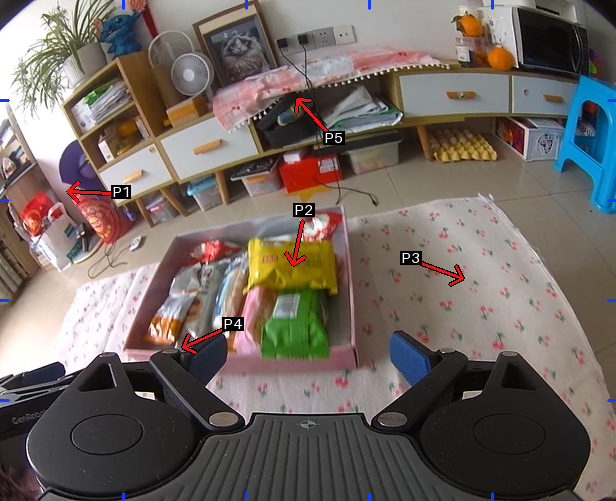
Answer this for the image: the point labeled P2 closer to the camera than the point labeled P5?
yes
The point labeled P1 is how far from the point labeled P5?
61.0 in
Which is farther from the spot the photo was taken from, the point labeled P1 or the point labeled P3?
the point labeled P1
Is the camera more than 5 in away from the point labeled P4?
yes
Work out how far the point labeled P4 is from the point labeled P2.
5.8 in
